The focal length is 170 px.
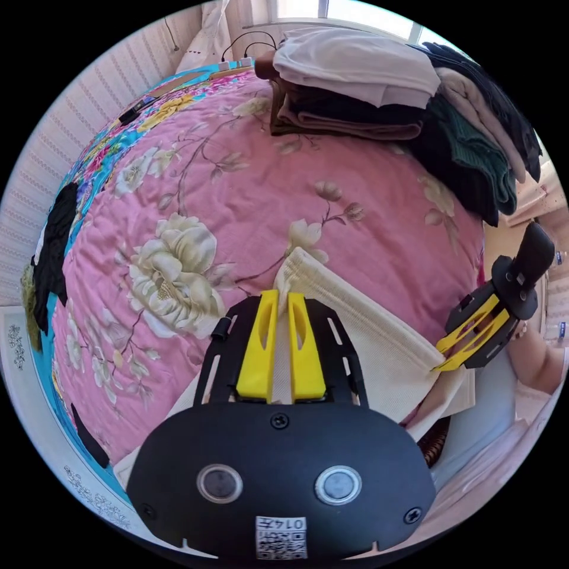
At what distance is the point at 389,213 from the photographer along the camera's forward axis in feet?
0.632

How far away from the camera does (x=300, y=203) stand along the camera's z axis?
19.8cm

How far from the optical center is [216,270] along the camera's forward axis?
191mm

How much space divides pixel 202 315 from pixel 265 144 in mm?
283

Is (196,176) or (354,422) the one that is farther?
(196,176)

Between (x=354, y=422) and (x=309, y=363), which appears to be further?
(x=309, y=363)

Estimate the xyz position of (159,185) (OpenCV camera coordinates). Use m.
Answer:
(-0.218, -0.178, 0.199)

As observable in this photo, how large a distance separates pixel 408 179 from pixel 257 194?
0.845 feet

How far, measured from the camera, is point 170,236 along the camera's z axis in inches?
7.71

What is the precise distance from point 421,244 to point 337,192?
142mm

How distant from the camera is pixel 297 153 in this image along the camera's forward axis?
0.210 meters

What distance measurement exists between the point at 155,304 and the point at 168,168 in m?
0.237

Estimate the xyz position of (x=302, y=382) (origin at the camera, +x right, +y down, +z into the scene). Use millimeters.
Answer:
(6, 39, 64)

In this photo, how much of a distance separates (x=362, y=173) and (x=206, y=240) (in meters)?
0.247

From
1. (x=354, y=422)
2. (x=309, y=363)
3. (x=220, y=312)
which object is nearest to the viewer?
(x=354, y=422)

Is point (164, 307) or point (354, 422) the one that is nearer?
point (354, 422)

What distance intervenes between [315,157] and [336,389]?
0.943 feet

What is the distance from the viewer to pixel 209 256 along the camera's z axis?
0.192m

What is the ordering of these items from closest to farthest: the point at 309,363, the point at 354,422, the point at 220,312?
the point at 354,422
the point at 309,363
the point at 220,312

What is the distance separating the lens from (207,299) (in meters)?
0.189

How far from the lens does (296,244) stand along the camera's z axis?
18.9 cm

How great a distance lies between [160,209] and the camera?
199 millimetres

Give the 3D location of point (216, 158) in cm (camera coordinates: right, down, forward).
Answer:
(-11.6, -21.3, 20.5)
